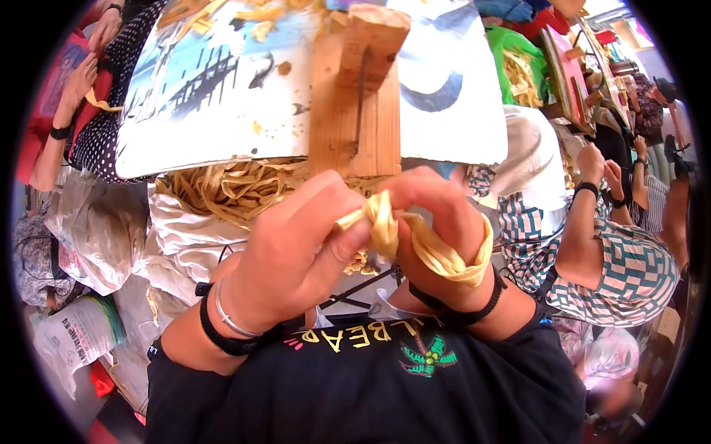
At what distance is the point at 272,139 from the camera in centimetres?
21.9

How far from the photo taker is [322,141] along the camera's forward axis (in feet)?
0.638

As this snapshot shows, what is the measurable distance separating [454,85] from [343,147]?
0.606 ft

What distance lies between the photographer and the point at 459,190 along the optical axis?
0.108 m

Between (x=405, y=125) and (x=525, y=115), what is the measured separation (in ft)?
0.952

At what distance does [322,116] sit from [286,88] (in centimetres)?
7.4

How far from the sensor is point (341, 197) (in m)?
0.123

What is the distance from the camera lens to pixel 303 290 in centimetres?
13.8

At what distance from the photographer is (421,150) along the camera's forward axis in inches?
9.56

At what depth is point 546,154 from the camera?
0.313m

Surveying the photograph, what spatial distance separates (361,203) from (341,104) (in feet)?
0.388

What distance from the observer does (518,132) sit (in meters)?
0.324

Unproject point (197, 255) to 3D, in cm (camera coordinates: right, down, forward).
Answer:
(-43.6, 7.3, 49.4)

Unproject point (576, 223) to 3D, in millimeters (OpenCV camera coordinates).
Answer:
(442, -12, 300)

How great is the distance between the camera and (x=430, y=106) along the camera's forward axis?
0.236 metres

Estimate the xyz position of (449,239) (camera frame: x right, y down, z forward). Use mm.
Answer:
(53, 6, 126)

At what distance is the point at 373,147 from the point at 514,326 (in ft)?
0.881
